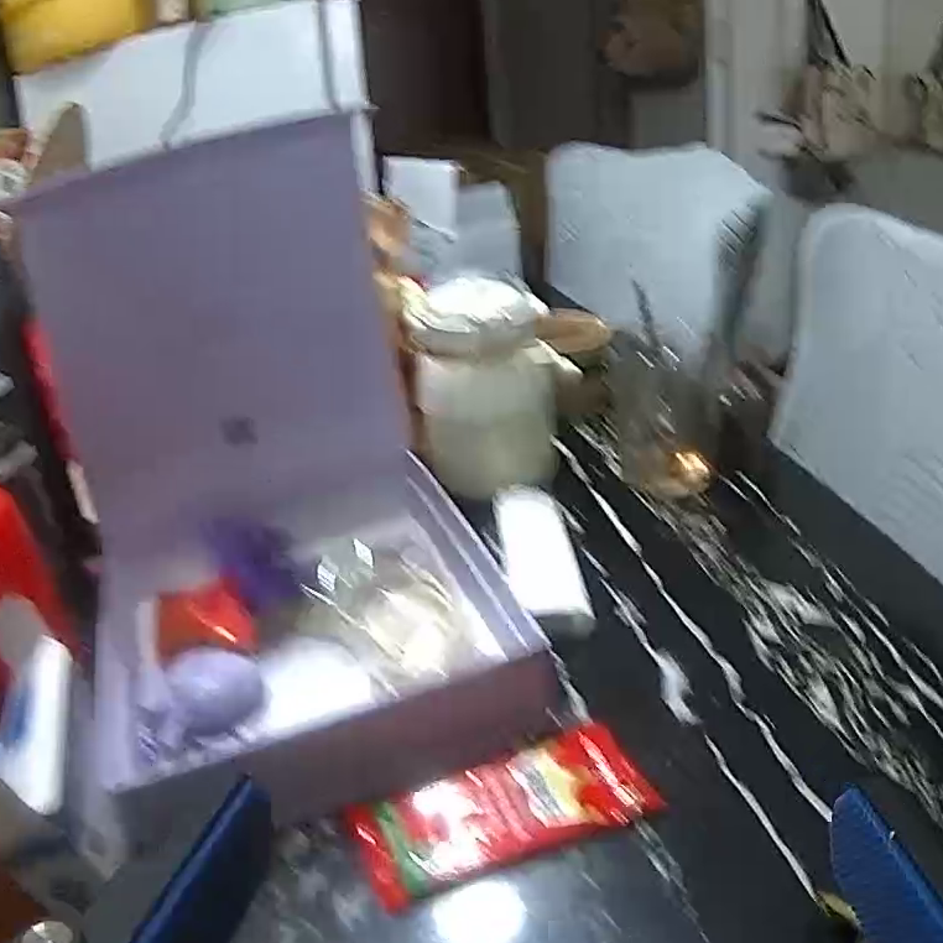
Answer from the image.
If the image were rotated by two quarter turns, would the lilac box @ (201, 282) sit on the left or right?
right
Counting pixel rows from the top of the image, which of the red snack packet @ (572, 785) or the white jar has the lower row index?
the white jar
